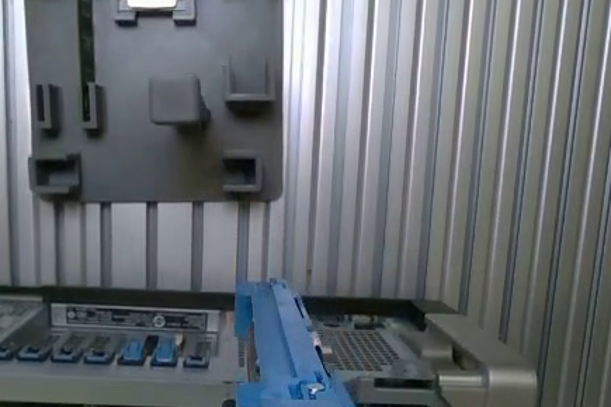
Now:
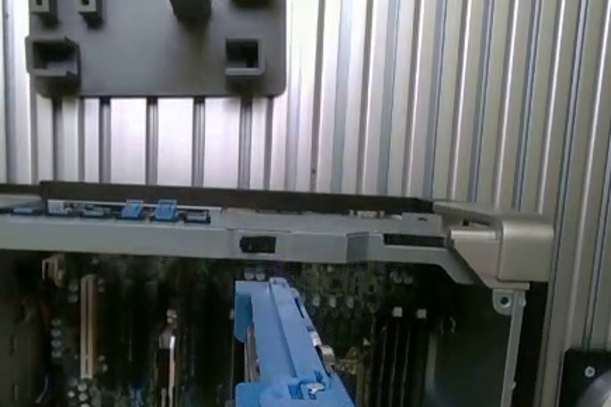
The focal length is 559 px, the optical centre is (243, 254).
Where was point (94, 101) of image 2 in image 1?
[95, 205]
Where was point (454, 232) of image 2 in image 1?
[442, 377]
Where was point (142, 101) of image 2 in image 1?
[142, 205]
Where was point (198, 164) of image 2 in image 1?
[197, 263]
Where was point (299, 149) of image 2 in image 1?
[296, 248]
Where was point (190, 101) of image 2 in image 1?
[189, 204]
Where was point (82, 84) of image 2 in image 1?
[83, 192]
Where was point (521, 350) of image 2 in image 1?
out of view
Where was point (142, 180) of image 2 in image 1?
[143, 277]
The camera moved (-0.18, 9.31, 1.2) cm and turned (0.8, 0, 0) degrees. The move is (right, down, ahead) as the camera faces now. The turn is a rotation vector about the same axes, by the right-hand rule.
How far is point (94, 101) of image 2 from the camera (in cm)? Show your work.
Match in image 1: (95, 205)
Lens distortion: small
Corrected for the turn = (95, 205) rotated by (-0.8, 0, 0) degrees = (95, 213)
Parallax in y = 213 - 101 = 112 px
Pixels from centre = 213 - 254 = -41 px
Depth = (focal length · move down - pixels from centre · move ahead) / parallax = (559 · 9.31 - (-41) · 1.2) / 112 = (5204.29 - (-49.2)) / 112 = 5253.49 / 112 = 46.9 cm
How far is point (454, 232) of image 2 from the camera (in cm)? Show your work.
Match in image 1: (442, 377)
Lens distortion: small
Corrected for the turn = (442, 377) rotated by (-0.8, 0, 0) degrees = (443, 385)
Parallax in y = 385 - 232 = 153 px
Pixels from centre = 385 - 254 = 131 px
Depth = (focal length · move down - pixels from centre · move ahead) / parallax = (559 · 9.31 - 131 · 1.2) / 153 = (5204.29 - 157.2) / 153 = 5047.09 / 153 = 33.0 cm
